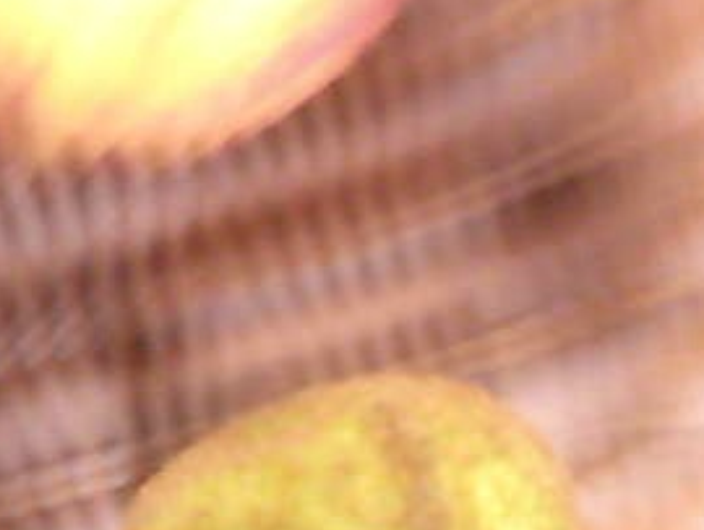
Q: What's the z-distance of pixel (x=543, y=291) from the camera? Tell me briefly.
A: From the lens, pixel (x=543, y=291) is about 187 mm away.
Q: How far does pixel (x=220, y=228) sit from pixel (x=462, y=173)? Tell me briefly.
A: A straight line from pixel (x=462, y=173) to pixel (x=220, y=228) would be 39 mm long.
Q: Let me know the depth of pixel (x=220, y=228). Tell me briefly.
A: Looking through the camera, pixel (x=220, y=228) is about 184 mm away.
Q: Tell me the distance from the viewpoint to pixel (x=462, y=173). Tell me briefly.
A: Looking through the camera, pixel (x=462, y=173) is about 187 mm away.
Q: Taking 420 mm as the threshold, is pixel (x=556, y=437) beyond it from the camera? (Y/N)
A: N
